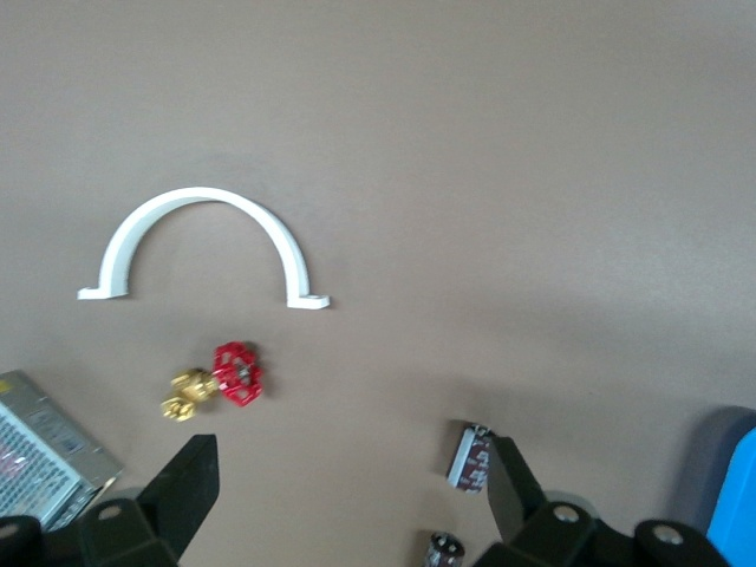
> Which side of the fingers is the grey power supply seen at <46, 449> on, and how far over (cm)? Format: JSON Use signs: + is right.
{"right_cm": -26.1}
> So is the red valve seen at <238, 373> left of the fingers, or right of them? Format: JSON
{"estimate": "left"}
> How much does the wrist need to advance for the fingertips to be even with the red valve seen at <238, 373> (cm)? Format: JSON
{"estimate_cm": 18.8}
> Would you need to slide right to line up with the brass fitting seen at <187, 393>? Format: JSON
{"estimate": false}
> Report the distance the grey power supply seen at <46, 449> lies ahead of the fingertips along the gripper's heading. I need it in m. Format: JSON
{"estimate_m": 0.195}
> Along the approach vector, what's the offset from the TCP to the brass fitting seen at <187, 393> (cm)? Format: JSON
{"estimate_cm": 19.5}
